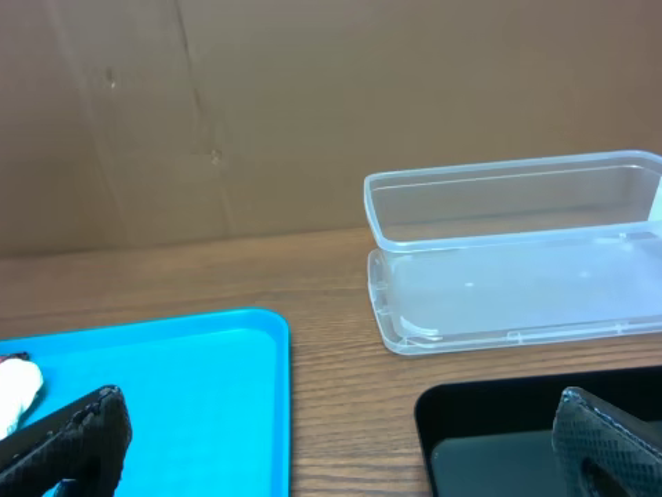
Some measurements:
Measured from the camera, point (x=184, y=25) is 528 mm away.
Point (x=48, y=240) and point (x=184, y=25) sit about 370 mm from each other.
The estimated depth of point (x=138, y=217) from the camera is 640 mm.
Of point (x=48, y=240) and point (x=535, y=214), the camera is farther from point (x=48, y=240).
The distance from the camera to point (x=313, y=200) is 632 mm.
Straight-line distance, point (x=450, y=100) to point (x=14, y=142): 572 mm.
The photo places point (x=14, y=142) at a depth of 590 mm.
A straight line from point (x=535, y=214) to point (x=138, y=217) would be 526 mm long.
